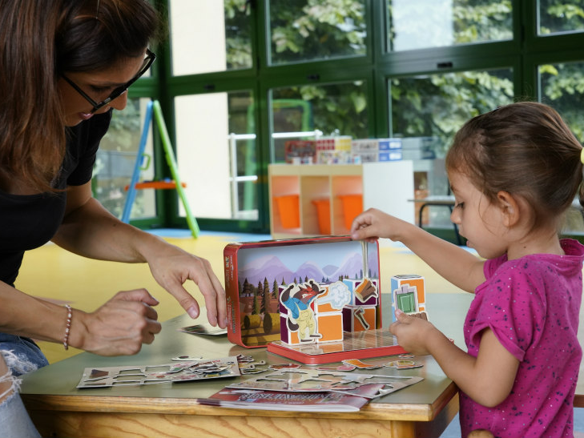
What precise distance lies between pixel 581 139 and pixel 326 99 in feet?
7.91

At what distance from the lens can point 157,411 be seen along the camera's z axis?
1074 millimetres

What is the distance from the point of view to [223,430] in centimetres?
106

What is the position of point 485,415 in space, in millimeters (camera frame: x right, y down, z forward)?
(296, 300, 1172)

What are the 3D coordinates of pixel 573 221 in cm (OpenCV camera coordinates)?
(49, 0, 133)

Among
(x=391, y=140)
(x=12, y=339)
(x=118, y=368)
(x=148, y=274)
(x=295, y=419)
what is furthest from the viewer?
(x=391, y=140)

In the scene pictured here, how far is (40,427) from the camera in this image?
115 centimetres

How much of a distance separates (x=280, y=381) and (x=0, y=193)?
1.99ft

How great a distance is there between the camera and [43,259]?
6.31m

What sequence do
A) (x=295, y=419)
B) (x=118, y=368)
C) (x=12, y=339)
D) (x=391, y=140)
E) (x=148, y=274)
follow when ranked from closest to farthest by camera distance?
(x=295, y=419)
(x=118, y=368)
(x=12, y=339)
(x=148, y=274)
(x=391, y=140)

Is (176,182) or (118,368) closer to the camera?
(118,368)

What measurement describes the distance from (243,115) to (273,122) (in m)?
0.38

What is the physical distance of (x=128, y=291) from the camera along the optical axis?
1249 mm

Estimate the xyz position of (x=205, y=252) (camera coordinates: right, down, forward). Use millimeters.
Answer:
(-704, 274, 6274)

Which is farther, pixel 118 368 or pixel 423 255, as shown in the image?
pixel 423 255

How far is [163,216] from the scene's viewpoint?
8626 mm

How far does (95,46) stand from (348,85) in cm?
597

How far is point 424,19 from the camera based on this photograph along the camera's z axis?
21.3 feet

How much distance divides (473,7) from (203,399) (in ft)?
18.6

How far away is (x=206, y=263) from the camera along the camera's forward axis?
1.38 metres

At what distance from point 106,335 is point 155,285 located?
3695 mm

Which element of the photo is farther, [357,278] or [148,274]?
[148,274]

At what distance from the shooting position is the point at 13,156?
4.18 feet
